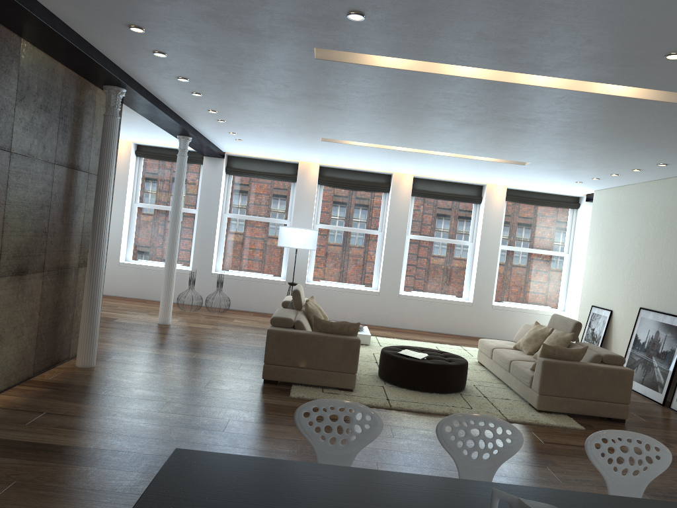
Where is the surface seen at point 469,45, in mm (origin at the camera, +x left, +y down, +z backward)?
(-870, -1382, -3886)

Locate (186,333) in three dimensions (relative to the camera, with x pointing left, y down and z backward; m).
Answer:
(2.19, 1.15, -8.48)

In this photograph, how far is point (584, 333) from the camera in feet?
32.9

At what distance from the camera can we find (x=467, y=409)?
6067 millimetres

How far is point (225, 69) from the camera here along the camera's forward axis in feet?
17.1

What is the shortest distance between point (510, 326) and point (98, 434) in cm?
887

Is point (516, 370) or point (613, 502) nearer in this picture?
point (613, 502)

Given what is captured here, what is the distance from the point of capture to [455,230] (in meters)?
11.8

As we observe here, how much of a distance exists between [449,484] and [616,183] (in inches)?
328

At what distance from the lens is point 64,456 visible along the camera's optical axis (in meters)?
3.85

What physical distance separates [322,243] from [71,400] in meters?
7.19

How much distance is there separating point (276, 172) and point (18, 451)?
27.4 feet

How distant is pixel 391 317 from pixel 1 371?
7.61 meters

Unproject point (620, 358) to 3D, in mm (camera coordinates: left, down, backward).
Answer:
(-3113, 1149, -6472)

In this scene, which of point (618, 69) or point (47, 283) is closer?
point (618, 69)

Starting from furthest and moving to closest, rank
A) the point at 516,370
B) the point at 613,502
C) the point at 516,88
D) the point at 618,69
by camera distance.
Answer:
the point at 516,370
the point at 516,88
the point at 618,69
the point at 613,502

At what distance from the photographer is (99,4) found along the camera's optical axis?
3938 mm

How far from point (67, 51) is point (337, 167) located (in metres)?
6.96

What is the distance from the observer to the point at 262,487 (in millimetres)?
2055

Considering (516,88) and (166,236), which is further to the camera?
(166,236)

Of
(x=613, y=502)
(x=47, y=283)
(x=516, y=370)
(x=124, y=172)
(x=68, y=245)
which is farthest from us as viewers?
(x=124, y=172)

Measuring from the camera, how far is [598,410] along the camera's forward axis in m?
6.28

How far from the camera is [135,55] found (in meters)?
5.10
